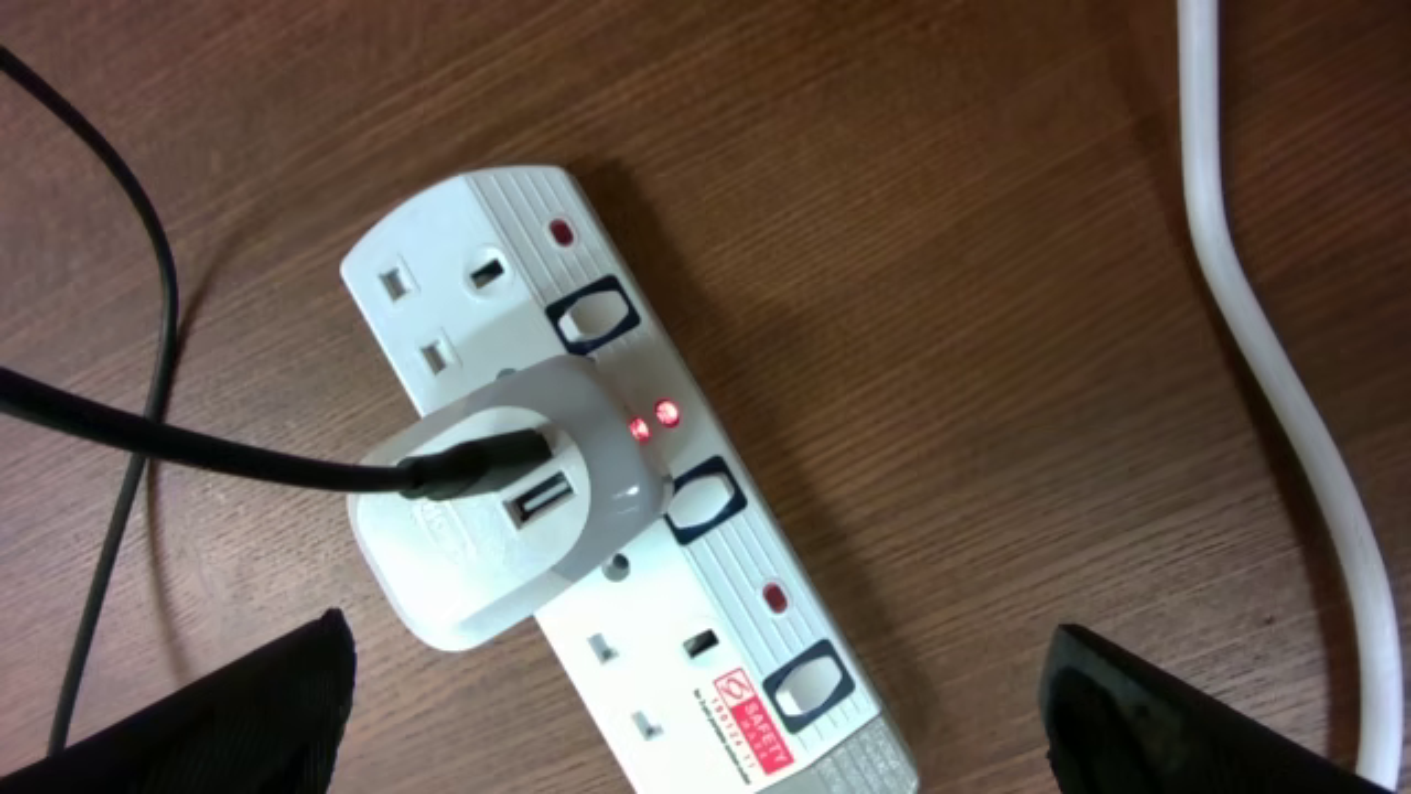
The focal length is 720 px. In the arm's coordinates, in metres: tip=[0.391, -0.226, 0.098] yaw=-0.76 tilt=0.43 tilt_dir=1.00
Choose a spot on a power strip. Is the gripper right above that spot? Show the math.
Power strip: pixel (693, 636)
Spot straight below the gripper: (728, 532)
Offset right in the image ≈ -0.008 m
Offset up in the image ≈ -0.025 m
Image right, in the arm's axes = (cos(yaw), sin(yaw)) = (cos(-0.76), sin(-0.76)) = (0.725, -0.689)
Image up, in the arm's axes = (-sin(yaw), cos(yaw)) = (0.689, 0.725)
Move = offset right * image right + offset up * image up = -0.008 * (0.725, -0.689) + (-0.025) * (0.689, 0.725) = (-0.023, -0.013) m
New position = tip + move = (0.391, -0.226) + (-0.023, -0.013) = (0.368, -0.239) m
Distance to move = sqrt((-0.023)^2 + (-0.013)^2) = 0.026 m
Lined up (within 0.02 m)? 0.026 >= 0.02, so no
